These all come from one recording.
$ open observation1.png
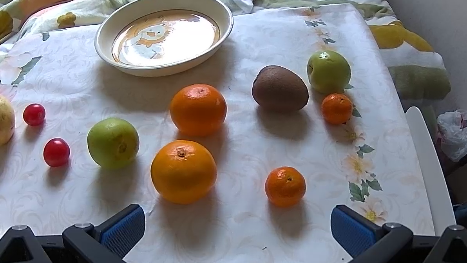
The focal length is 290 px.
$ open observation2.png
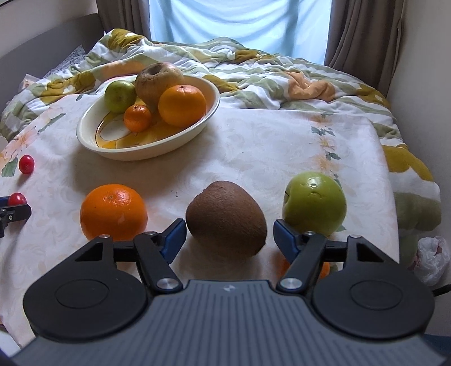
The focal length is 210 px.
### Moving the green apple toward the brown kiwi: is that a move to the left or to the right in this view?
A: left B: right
A

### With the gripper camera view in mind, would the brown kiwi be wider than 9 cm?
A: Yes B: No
B

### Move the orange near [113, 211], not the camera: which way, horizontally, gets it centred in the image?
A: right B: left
A

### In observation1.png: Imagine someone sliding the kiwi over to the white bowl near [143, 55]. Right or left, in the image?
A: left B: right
A

